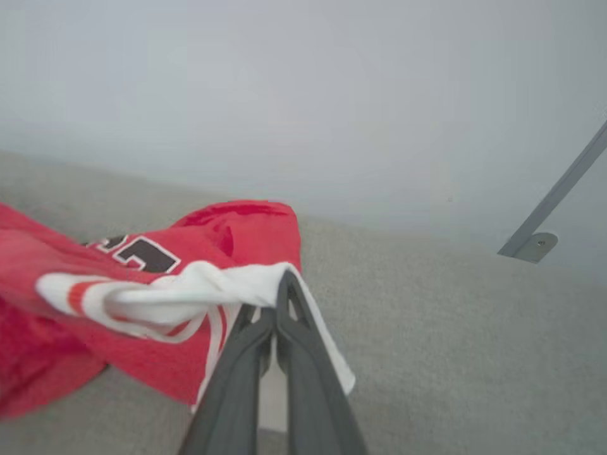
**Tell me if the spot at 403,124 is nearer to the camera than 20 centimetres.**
no

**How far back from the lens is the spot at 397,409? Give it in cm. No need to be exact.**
22 centimetres

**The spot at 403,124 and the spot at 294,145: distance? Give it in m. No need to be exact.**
0.14 metres

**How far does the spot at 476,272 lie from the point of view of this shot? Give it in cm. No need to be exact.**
32 centimetres

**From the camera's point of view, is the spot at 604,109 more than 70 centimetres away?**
no

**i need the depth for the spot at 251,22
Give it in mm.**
348 millimetres

